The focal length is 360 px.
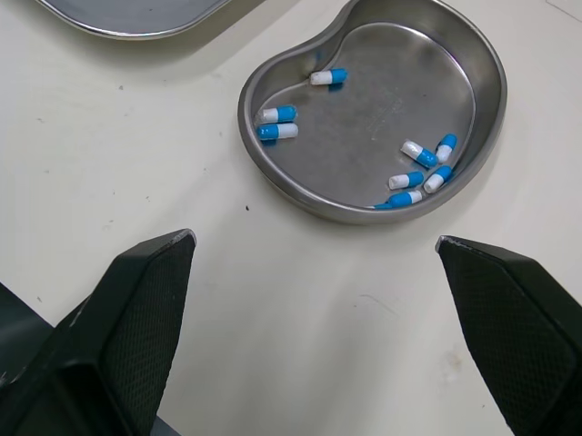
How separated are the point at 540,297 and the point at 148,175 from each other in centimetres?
15.6

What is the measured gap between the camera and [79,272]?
0.475ft

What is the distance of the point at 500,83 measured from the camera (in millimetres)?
204

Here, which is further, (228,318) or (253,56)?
(253,56)

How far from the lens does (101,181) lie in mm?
161

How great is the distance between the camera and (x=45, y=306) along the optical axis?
13.9 cm

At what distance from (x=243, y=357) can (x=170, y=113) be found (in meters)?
0.124

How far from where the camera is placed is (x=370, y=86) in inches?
8.15

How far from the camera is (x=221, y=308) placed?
14.7 cm

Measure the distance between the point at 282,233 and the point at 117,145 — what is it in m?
0.090

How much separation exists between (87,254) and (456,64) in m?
0.240

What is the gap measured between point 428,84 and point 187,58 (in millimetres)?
145

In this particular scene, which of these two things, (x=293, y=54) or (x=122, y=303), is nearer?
(x=122, y=303)

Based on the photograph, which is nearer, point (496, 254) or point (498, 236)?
point (496, 254)

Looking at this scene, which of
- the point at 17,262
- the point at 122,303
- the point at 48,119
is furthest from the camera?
the point at 48,119

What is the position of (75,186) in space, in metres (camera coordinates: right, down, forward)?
(-0.097, -0.017, 0.158)

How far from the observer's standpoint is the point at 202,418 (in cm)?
13.0

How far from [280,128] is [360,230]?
6.6 cm

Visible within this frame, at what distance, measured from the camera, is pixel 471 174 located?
0.169 metres

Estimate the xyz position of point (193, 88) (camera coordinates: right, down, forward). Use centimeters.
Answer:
(-5.2, -7.2, 18.8)

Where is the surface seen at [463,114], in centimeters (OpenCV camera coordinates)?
(10.5, -6.6, 21.2)

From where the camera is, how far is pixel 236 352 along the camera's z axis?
0.141m

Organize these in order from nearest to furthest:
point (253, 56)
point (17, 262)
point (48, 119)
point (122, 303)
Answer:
1. point (122, 303)
2. point (17, 262)
3. point (48, 119)
4. point (253, 56)
